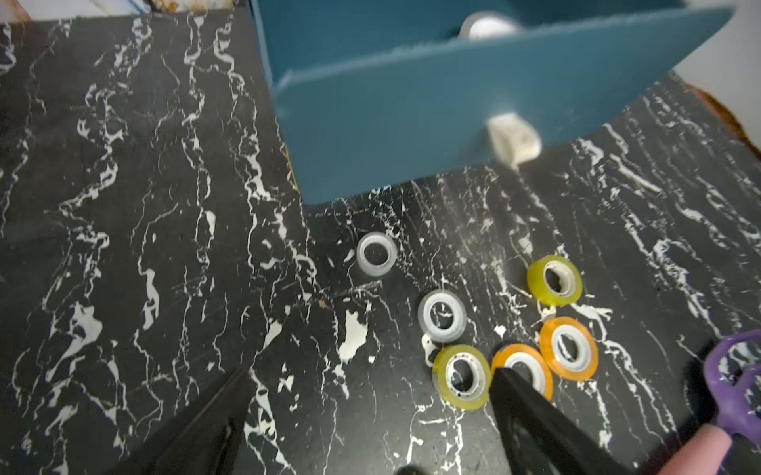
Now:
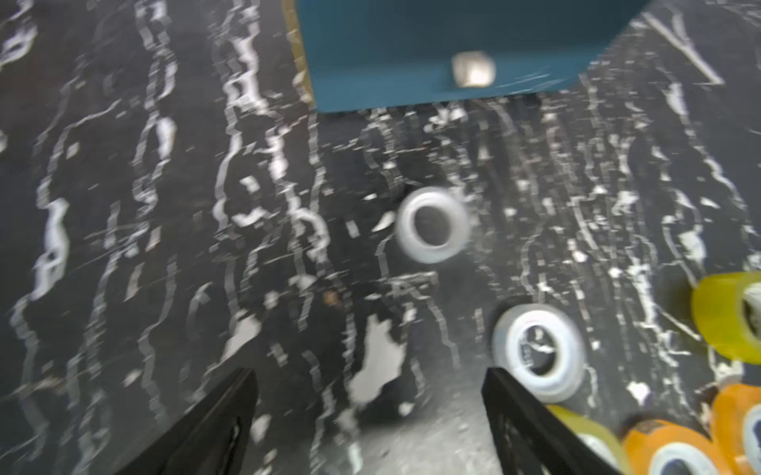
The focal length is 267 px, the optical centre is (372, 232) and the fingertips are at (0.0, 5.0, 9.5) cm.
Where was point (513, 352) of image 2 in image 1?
[427, 318]
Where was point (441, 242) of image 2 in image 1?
[382, 262]
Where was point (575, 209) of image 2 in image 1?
[459, 233]
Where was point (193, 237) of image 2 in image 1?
[237, 280]
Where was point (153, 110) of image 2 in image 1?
[200, 206]
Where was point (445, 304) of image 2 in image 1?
[388, 298]
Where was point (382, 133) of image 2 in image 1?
[344, 202]
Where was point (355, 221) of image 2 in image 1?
[331, 258]
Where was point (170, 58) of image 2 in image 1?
[207, 173]
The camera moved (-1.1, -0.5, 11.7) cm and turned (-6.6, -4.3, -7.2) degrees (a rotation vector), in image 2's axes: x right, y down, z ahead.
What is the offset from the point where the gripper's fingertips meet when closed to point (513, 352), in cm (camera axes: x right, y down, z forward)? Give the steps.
In image 1: (427, 318)
Lens distortion: small
With the camera's turn undone = (427, 318) rotated by (6.6, 4.3, 7.2) degrees = (437, 294)
Parallax in x = 437 − 513 = -76 px
Pixels from centre = 437 − 372 = 65 px
Depth = (focal length × move right − pixels from centre × move ahead) ÷ parallax = (267 × (-1.1) − 65 × 11.7) ÷ (-76) = (-293.7 − 760.5) ÷ (-76) = -1054.2 ÷ (-76) = 13.9 cm
Right of the camera ≈ 7.4 cm
Down from the camera ≈ 5.9 cm
Offset = (right, down, depth) − fingertips = (7.4, 5.9, 13.9) − (0.0, 5.0, 9.5) = (7.4, 0.9, 4.4) cm
Would the fingertips close on that exact spot? no
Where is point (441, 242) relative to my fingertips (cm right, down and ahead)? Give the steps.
In image 1: (382, 262)
Lens distortion: small
With the camera's turn undone = (382, 262) rotated by (6.6, 4.3, 7.2) degrees = (400, 234)
Parallax in x = 400 − 441 = -41 px
Pixels from centre = 400 − 372 = 28 px
Depth = (focal length × move right − pixels from centre × move ahead) ÷ parallax = (267 × (-1.1) − 28 × 11.7) ÷ (-41) = (-293.7 − 327.6) ÷ (-41) = -621.3 ÷ (-41) = 15.2 cm
Right of the camera = (x − centre x) × depth ÷ focal length = (441 − 372) × 15.2 ÷ 267 = 3.9 cm
Down from the camera = (y − centre y) × depth ÷ focal length = (242 − 232) × 15.2 ÷ 267 = 0.6 cm
Offset = (right, down, depth) − fingertips = (3.9, 0.6, 15.2) − (0.0, 5.0, 9.5) = (3.9, -4.4, 5.7) cm
Would the fingertips close on that exact spot? no
